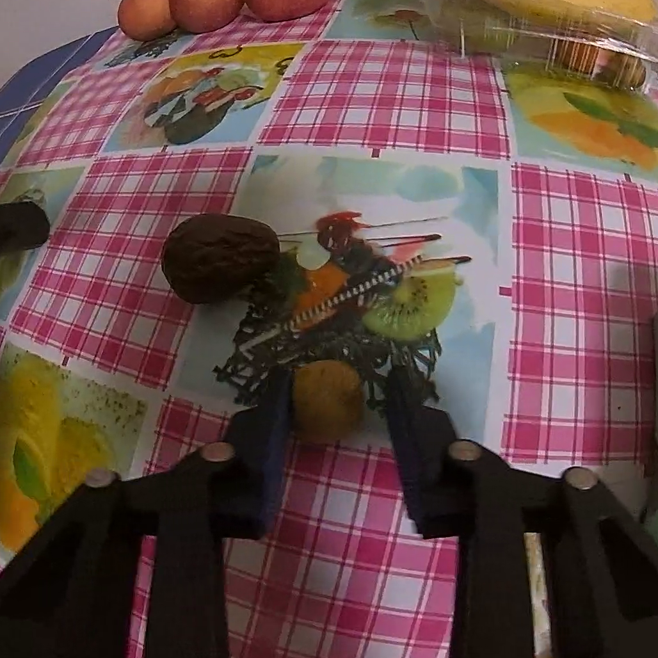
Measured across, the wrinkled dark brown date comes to 4.2cm.
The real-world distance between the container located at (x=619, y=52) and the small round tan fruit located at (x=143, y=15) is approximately 39.9cm.
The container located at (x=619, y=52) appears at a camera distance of 16.3cm.
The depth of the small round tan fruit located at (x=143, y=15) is 28.6cm.
